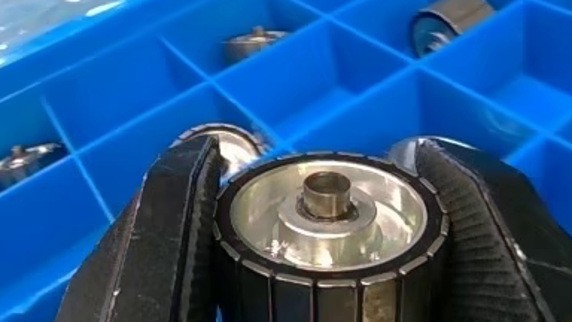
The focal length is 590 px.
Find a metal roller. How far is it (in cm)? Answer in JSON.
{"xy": [328, 263], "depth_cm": 7.5}
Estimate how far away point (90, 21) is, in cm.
23.9
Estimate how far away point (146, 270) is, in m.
0.063
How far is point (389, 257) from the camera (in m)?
0.075
